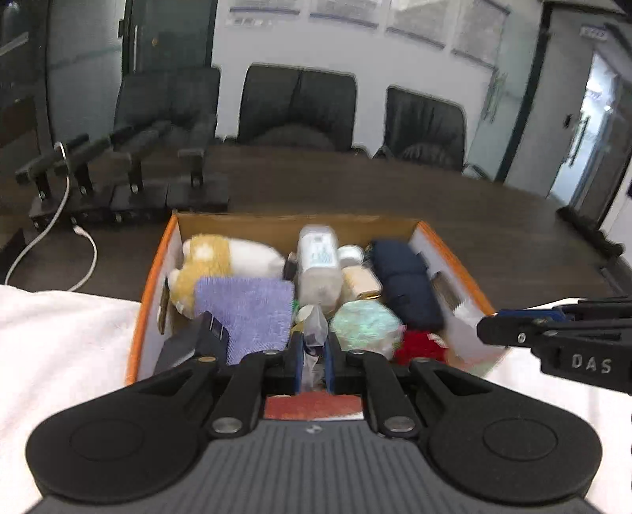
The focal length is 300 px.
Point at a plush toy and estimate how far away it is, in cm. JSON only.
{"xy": [209, 256], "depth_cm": 29.4}
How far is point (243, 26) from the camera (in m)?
1.834
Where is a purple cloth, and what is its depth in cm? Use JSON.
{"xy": [253, 307], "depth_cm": 26.2}
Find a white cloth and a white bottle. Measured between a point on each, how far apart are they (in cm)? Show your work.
White cloth: pixel (75, 368), depth ≈ 21.1 cm
White bottle: pixel (319, 266), depth ≈ 29.4 cm
Offset across the image ≈ 26.6 cm
Depth offset = 29.4 - 21.1 = 8.3 cm
Straight-line distance = √(offset across the image² + depth offset²) = √(26.6² + 8.3²) = 27.9 cm
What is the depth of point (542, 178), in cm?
290.1
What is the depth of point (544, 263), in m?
0.507
